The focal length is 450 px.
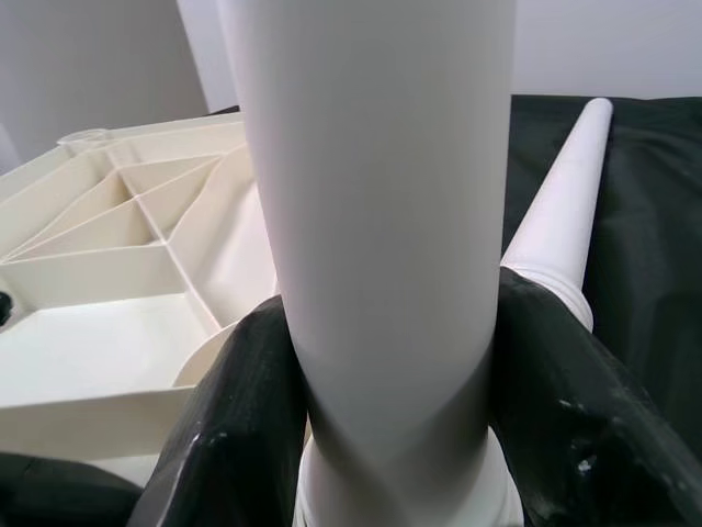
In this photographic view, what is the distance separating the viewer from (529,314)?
6.7 centimetres

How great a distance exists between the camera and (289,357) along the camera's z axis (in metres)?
0.07

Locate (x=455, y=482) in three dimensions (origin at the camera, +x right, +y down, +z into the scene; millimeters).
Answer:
(18, 39, 77)

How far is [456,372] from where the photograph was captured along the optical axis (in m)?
0.07

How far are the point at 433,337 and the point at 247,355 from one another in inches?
1.09

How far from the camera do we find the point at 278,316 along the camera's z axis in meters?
0.07

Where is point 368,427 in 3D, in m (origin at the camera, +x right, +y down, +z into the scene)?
(0.002, 0.026, 0.068)

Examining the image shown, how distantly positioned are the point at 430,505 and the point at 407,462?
1.3 cm

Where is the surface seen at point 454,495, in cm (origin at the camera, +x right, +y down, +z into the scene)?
(1.8, 4.2, 7.8)

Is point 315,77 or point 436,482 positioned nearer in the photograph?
point 315,77

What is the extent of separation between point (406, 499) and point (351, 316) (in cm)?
3.8

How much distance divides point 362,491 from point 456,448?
1.8 cm

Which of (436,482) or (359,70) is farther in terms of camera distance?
(436,482)

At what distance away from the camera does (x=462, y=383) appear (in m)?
0.07

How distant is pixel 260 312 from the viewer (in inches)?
2.98

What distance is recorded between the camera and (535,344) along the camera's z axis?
6.3cm

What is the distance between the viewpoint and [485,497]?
0.08m

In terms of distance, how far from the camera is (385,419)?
67mm
